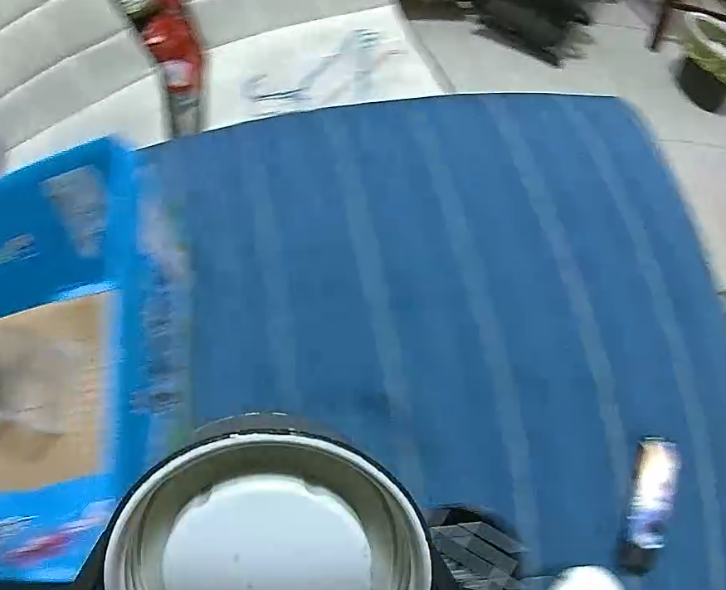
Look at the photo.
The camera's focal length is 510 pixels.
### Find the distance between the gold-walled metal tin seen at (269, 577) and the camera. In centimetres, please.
roughly 8.3cm

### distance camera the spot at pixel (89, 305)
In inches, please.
roughly 13.6in

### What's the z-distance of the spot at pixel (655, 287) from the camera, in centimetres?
roughly 32.8cm

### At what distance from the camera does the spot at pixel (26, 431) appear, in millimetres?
roughly 313mm

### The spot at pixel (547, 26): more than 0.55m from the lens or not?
yes

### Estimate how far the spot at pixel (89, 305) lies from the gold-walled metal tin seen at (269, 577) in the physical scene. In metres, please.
roughly 0.326m

